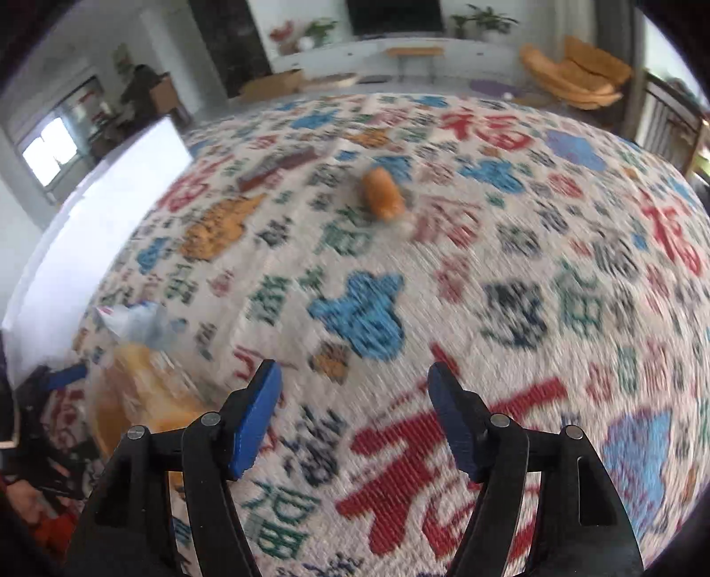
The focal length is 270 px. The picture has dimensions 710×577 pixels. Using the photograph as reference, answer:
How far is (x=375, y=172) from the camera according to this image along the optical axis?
0.190 m

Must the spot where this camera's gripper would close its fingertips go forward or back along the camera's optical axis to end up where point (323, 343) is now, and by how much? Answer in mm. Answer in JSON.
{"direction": "forward", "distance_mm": 20}

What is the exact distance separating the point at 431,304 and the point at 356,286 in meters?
0.046

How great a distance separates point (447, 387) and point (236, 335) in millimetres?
130

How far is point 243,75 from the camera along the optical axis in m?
2.254

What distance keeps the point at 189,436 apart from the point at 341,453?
3.02 inches

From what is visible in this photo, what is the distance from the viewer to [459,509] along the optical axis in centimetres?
8.9

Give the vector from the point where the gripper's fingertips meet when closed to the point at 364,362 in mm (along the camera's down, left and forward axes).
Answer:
(-1, -6, 10)

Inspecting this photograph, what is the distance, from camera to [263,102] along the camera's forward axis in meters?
2.148

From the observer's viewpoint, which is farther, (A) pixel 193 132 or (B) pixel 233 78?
(B) pixel 233 78

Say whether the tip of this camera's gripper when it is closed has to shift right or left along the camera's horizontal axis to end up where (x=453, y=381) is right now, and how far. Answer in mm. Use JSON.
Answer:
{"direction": "right", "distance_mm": 37}

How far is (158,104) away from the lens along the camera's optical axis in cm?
214.7

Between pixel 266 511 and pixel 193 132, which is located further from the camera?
pixel 193 132

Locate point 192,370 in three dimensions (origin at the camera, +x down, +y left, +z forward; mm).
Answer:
(51, 105, 155)

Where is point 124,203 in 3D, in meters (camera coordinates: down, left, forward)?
(-0.130, 0.329, 0.280)

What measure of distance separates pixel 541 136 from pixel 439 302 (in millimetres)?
271

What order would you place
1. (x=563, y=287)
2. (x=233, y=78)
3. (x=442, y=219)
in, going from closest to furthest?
(x=563, y=287) → (x=442, y=219) → (x=233, y=78)

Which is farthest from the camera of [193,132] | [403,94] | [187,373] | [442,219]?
[193,132]

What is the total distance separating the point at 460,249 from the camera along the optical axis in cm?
16.4

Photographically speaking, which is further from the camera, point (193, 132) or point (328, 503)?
point (193, 132)

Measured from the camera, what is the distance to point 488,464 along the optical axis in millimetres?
58

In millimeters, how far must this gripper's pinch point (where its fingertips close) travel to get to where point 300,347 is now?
37

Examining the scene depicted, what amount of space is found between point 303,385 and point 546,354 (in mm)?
133

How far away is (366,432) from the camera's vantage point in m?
0.120

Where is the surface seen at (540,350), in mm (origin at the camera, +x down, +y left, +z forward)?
(31, -102, 120)

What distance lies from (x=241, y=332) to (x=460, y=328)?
0.429 ft

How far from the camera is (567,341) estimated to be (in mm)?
118
